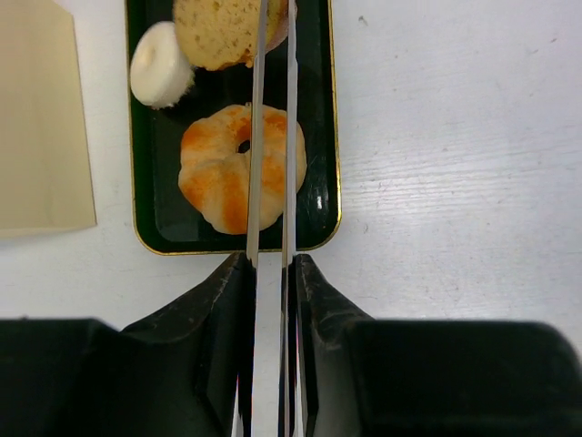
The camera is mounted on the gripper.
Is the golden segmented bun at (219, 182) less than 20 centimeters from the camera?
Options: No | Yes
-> No
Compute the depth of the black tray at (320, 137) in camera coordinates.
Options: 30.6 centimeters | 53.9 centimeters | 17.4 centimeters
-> 30.6 centimeters
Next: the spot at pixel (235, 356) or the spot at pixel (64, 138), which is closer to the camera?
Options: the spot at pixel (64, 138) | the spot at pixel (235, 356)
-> the spot at pixel (235, 356)
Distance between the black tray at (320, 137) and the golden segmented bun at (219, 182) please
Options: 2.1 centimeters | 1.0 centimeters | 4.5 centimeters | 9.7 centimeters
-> 9.7 centimeters
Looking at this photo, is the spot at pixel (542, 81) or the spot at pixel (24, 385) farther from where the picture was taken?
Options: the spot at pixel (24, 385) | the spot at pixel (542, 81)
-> the spot at pixel (542, 81)
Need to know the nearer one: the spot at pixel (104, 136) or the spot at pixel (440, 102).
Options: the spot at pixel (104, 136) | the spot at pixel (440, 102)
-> the spot at pixel (440, 102)
